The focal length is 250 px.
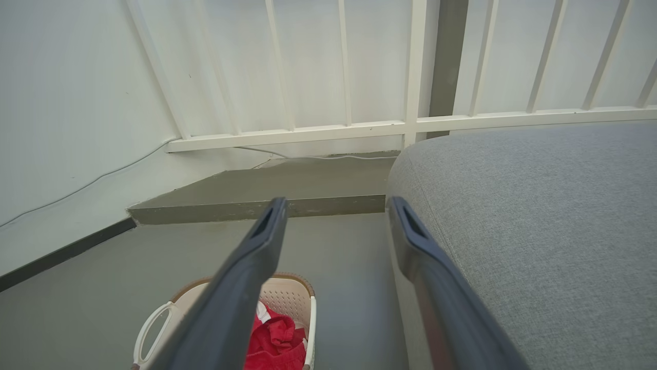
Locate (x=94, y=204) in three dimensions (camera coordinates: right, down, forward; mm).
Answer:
(-787, 72, 813)

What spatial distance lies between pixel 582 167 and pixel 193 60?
1.057 metres

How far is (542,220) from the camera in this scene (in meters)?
0.275

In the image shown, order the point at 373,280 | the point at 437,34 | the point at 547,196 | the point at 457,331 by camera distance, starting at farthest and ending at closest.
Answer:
the point at 437,34 > the point at 373,280 > the point at 547,196 > the point at 457,331

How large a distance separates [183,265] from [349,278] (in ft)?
1.611

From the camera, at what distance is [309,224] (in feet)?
2.729

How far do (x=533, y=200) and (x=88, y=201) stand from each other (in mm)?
1160

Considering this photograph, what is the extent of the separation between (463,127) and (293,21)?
2.294 feet

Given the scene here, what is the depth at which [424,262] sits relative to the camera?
2.98 inches

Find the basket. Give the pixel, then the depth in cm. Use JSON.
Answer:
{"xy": [293, 295], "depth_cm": 48.8}

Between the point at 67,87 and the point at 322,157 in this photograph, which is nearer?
the point at 67,87

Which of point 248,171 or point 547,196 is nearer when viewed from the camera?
point 547,196

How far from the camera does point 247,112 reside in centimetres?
103.9

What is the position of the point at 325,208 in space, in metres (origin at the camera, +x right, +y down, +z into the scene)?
(-0.013, 0.086, 0.849)

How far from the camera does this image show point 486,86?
81.2 centimetres

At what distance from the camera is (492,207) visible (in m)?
0.311

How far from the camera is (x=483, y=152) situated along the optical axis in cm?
41.9

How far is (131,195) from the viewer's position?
0.878 metres
